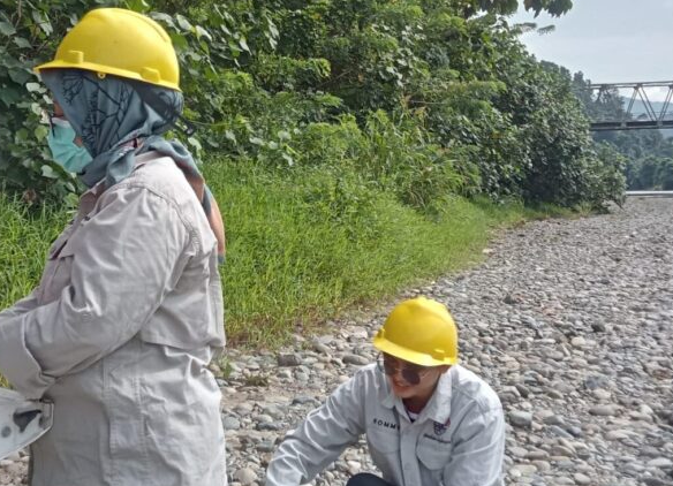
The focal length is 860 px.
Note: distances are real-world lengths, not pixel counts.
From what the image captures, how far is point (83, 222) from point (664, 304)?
7.69 m

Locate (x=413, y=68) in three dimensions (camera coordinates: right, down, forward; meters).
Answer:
(1.10, -2.50, 12.31)

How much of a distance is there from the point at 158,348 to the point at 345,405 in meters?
1.08

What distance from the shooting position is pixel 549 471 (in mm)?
3937

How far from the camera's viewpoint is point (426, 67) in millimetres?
13166

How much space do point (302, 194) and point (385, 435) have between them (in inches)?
208

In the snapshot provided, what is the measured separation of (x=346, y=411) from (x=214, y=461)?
90 cm

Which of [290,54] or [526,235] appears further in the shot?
[526,235]

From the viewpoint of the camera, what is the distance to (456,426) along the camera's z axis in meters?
2.38

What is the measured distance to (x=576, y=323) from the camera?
7.14 meters

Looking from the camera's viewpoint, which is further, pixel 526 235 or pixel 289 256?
pixel 526 235

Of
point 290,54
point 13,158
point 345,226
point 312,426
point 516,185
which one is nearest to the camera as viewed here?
point 312,426

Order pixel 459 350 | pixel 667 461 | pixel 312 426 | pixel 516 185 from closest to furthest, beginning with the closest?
pixel 312 426 < pixel 667 461 < pixel 459 350 < pixel 516 185

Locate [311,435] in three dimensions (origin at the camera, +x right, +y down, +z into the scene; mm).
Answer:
(-74, 574, 2556)

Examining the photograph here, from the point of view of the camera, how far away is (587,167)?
20.0 meters

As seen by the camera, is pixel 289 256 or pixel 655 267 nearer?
pixel 289 256

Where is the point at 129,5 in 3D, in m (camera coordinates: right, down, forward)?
(-1.33, -1.52, 5.46)

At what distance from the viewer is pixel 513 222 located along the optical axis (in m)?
15.9

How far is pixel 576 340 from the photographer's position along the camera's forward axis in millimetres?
6509

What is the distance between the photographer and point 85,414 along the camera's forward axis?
160cm

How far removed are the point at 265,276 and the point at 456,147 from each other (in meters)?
7.98

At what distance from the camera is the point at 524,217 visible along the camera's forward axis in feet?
56.6

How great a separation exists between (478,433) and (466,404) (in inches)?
3.3
